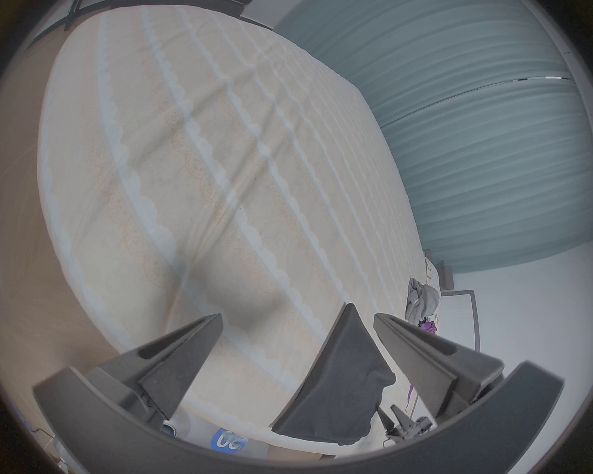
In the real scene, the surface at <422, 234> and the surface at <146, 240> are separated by one hundred ninety-six centimetres, point to point.
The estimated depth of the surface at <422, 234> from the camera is one hundred forty-five centimetres.
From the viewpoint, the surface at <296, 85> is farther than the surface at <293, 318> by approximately eleven centimetres.
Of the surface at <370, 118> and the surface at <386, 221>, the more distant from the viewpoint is the surface at <370, 118>.
